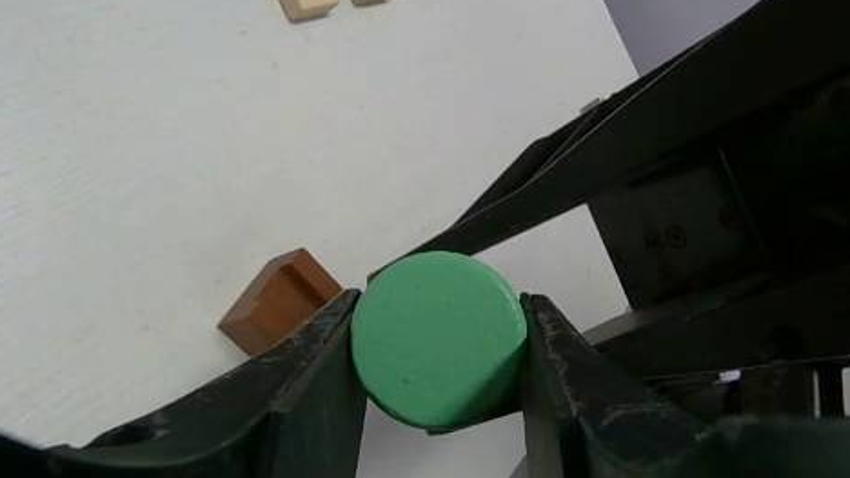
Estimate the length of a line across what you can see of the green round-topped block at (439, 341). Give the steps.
Actual size ≈ 2.9 cm
Endpoints: (439, 253), (439, 428)
Size in the image = 428 − 253 = 175 px
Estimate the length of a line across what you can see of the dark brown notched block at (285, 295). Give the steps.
Actual size ≈ 5.1 cm
Endpoints: (235, 343), (318, 264)
Size in the image = √((318 − 235)² + (343 − 264)²) = 115 px
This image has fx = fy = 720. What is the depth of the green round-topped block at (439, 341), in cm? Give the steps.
Distance = focal length × actual size ÷ size in the image = 720 × 2.9 ÷ 175 = 11.9 cm
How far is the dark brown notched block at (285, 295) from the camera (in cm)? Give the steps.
Distance = focal length × actual size ÷ size in the image = 720 × 5.1 ÷ 115 = 31.9 cm
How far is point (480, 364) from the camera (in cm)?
12.0
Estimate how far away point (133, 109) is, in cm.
31.7
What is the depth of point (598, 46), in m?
0.644
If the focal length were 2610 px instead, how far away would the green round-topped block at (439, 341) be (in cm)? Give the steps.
Distance = focal length × actual size ÷ size in the image = 2610 × 2.9 ÷ 175 = 43.3 cm
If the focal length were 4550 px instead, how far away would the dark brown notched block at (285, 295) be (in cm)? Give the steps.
Distance = focal length × actual size ÷ size in the image = 4550 × 5.1 ÷ 115 = 201.8 cm
